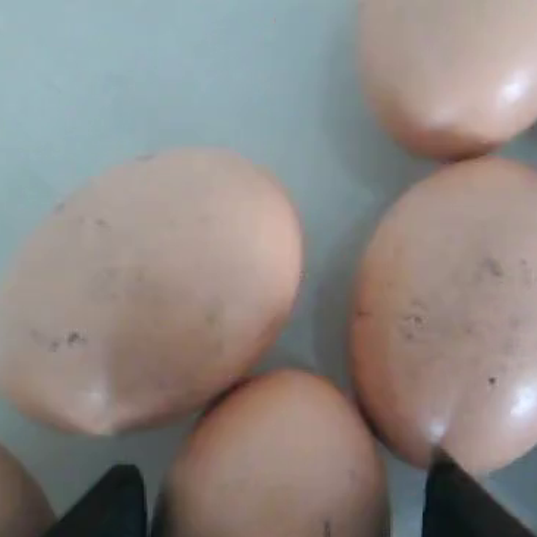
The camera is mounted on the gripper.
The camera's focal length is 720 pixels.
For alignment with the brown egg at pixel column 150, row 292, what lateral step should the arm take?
Left: 0.021 metres
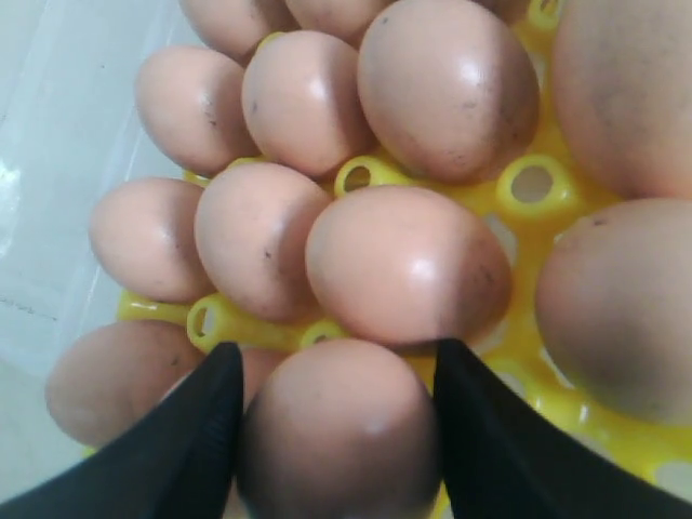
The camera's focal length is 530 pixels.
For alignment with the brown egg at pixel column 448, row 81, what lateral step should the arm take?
Right: 0.024 metres
